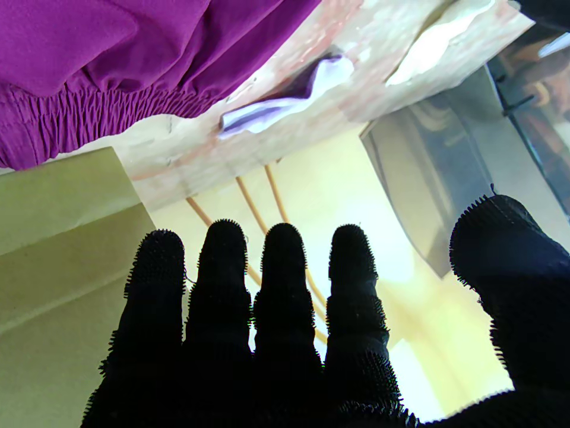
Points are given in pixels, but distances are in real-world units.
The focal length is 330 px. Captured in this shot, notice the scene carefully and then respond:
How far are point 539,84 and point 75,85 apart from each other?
194.8cm

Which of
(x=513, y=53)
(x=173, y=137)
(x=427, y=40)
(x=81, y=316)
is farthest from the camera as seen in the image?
(x=513, y=53)

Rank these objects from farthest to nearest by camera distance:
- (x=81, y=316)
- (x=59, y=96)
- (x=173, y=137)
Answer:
(x=173, y=137) → (x=81, y=316) → (x=59, y=96)

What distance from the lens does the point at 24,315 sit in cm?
21.1

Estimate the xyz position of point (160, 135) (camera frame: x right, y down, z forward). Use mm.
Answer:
(-118, -73, 307)

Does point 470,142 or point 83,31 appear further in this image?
point 470,142

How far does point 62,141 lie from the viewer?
0.21 m

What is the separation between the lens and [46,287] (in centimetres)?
22.3

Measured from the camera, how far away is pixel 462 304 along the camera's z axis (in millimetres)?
723

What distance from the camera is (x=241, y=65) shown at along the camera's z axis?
0.22 m

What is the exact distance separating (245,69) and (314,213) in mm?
440

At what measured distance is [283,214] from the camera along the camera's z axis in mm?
618

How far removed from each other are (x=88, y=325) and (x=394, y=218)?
2.079ft

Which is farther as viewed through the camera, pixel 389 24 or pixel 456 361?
pixel 456 361

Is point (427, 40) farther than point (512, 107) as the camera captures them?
No

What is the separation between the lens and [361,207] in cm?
69.4

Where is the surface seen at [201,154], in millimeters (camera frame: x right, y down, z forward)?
(-102, -73, 398)

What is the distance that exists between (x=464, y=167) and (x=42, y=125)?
89.2 cm

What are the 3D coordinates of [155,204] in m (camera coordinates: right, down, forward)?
(-0.185, -0.014, 0.465)

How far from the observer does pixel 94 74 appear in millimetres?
182

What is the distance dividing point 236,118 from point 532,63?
179.6cm

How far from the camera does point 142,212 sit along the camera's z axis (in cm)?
27.5

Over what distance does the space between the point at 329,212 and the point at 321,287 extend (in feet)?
0.50
